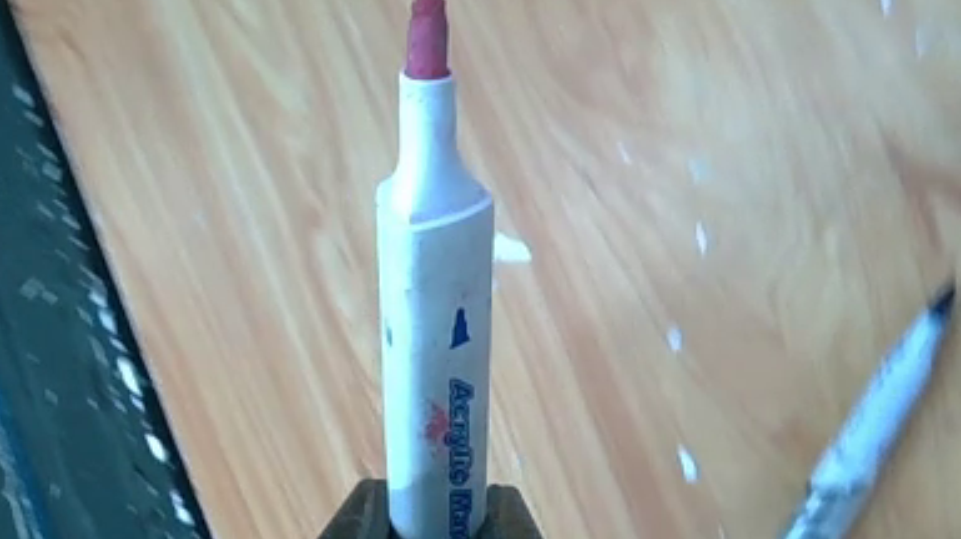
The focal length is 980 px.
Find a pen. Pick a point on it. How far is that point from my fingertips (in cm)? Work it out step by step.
Where the fingertips would meet: at (442, 511), depth ≈ 14.9 cm
Pen: at (433, 208), depth ≈ 9.0 cm
Ahead = object depth − fingertip depth = 9.0 − 14.9 = -5.9 cm
Right of the fingertips ≈ 0.2 cm
Down from the fingertips ≈ -3.6 cm
Straight-line distance = √(ahead² + right² + down²) = √((-5.9)² + 0.2² + (-3.6)²) = 6.9 cm
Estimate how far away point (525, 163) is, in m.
0.216
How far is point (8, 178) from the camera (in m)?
0.307
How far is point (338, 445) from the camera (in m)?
0.249
